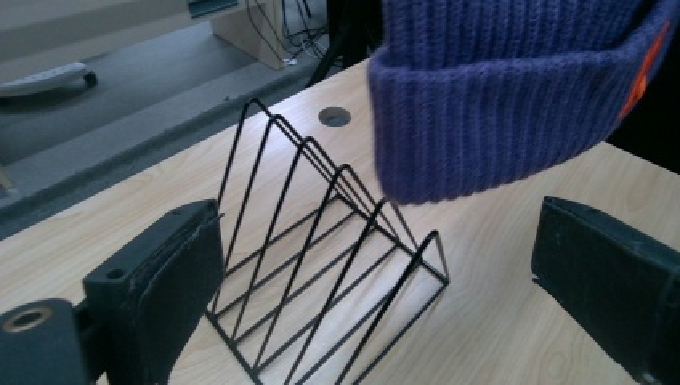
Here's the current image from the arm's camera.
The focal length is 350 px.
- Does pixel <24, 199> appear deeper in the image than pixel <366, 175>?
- Yep.
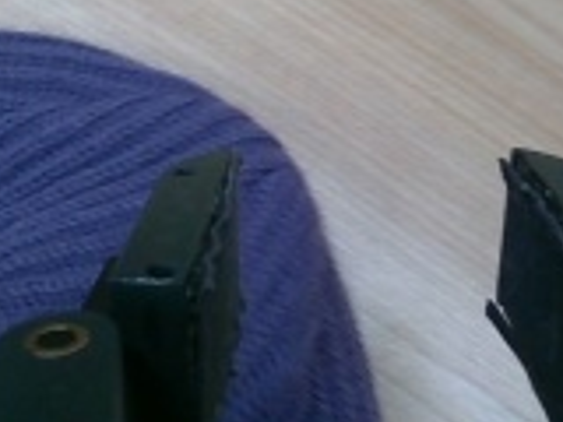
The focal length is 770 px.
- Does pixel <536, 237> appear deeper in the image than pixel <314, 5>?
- Nope.
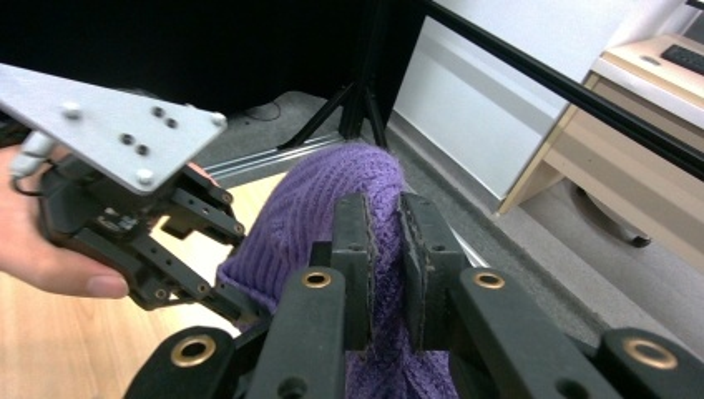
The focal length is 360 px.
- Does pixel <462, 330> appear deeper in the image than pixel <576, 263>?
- Nope.
